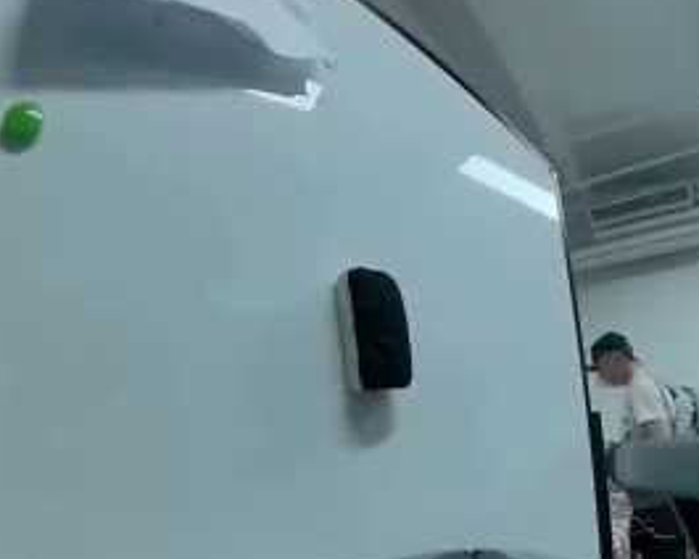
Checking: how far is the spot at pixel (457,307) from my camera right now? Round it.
I'd say 47 centimetres.
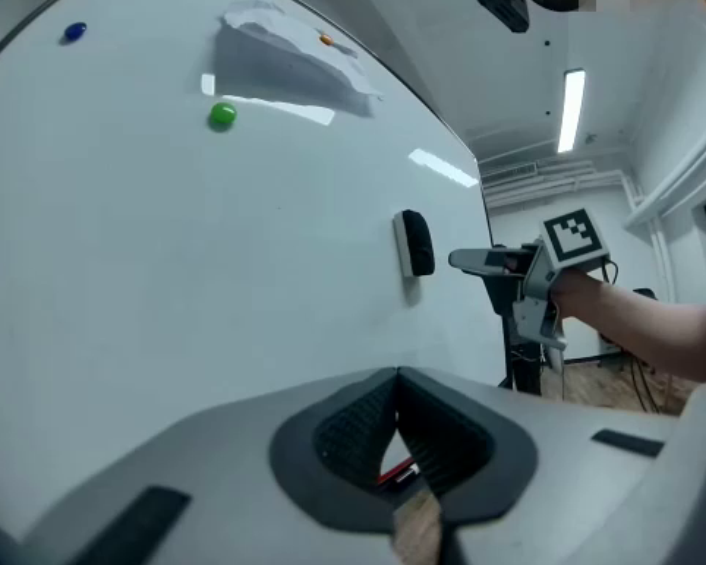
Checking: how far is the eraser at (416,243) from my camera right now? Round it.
I'd say 33 centimetres.
